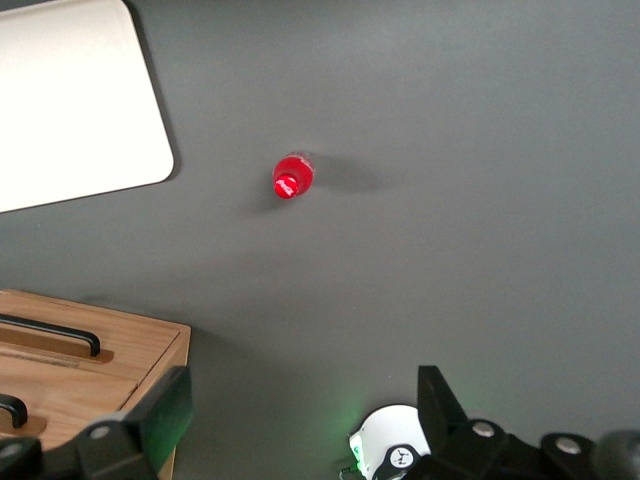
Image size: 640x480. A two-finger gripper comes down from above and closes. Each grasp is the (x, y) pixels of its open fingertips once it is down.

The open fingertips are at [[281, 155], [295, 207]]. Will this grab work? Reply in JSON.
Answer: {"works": true}

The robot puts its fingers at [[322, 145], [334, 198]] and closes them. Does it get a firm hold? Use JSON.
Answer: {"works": false, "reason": "misses"}

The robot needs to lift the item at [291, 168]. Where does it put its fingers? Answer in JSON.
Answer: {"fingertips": [[264, 168], [317, 187]]}

